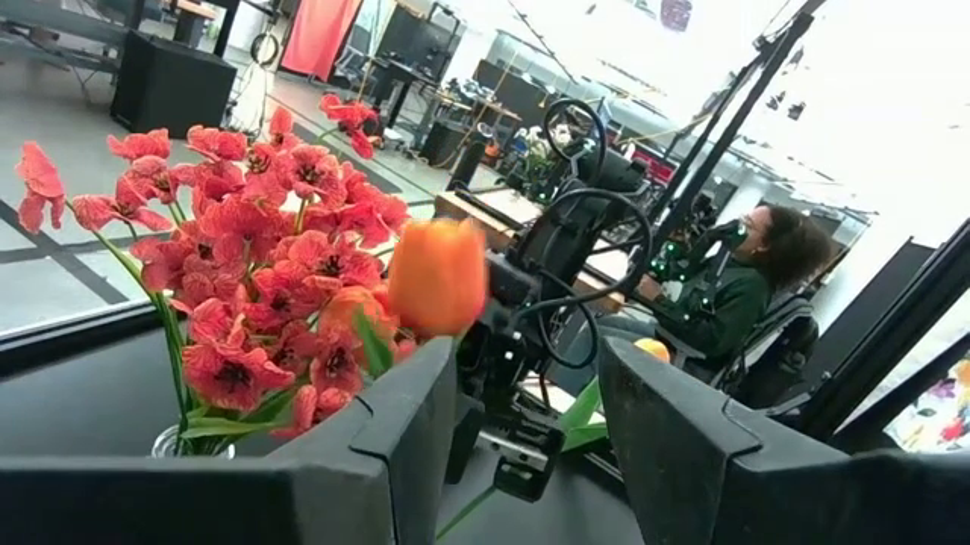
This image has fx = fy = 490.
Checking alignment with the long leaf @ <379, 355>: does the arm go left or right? left
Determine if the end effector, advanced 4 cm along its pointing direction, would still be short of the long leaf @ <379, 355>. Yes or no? yes
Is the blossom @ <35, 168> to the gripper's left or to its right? left
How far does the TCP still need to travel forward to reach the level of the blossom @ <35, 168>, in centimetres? about 10.6 cm
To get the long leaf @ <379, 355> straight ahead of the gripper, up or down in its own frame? down
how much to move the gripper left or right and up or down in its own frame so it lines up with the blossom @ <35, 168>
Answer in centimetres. left: 19.6 cm, up: 2.9 cm
